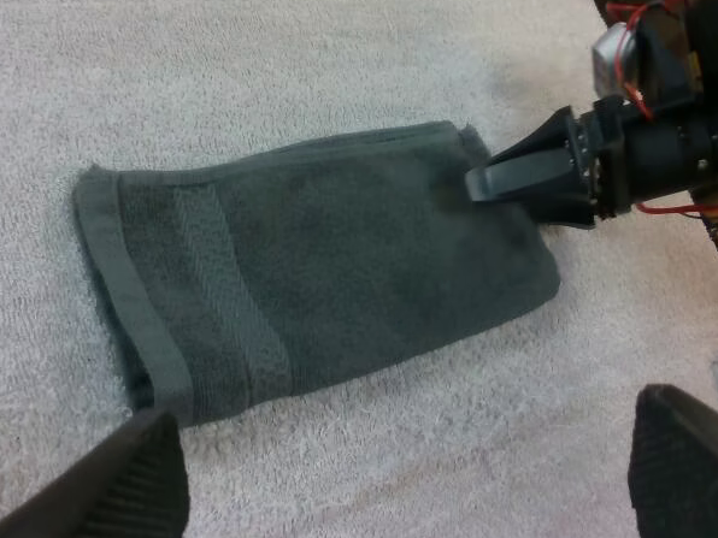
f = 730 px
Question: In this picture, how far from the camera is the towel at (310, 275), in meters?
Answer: The towel at (310, 275) is at a depth of 0.389 meters.

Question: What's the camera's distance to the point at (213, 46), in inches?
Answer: The distance between the lens and the point at (213, 46) is 16.6 inches.

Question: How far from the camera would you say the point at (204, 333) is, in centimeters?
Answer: From the viewpoint of this photo, the point at (204, 333) is 34.8 centimeters away.

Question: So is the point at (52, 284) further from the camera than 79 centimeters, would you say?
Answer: Nope

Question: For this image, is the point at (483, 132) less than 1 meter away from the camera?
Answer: Yep

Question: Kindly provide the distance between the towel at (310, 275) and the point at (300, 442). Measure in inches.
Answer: Measured point to point, the towel at (310, 275) and the point at (300, 442) are 3.5 inches apart.

